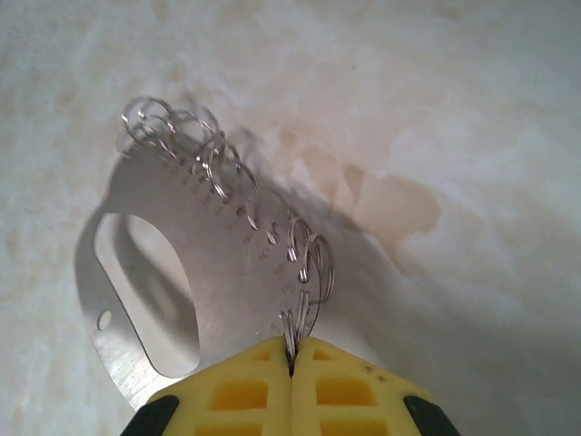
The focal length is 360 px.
[request] Going by depth from the camera, is the point at 504,320 the nearer one relative to the point at 75,235?
(A) No
(B) Yes
[reply] B
[request] Estimate the distance between the camera and the point at 81,114.
(A) 24.5 cm
(B) 16.8 cm
[reply] A
[request] Distance to the point at 78,190 exceeds distance to the point at 343,312 by how much?
(A) 19.3 cm
(B) 10.1 cm
[reply] B
[request] How far into the scene is the point at 368,345, counting from the camera?
(A) 17.7 cm
(B) 42.4 cm
(C) 27.4 cm
(D) 11.4 cm
[reply] D
[request] What's the z-distance of the point at 538,286 from the camera?
(A) 18.4 cm
(B) 9.7 cm
(C) 34.8 cm
(D) 66.0 cm
[reply] B
[request] Can you measure the point at 81,114 to the point at 368,345?
(A) 24.2 cm
(B) 14.4 cm
[reply] A
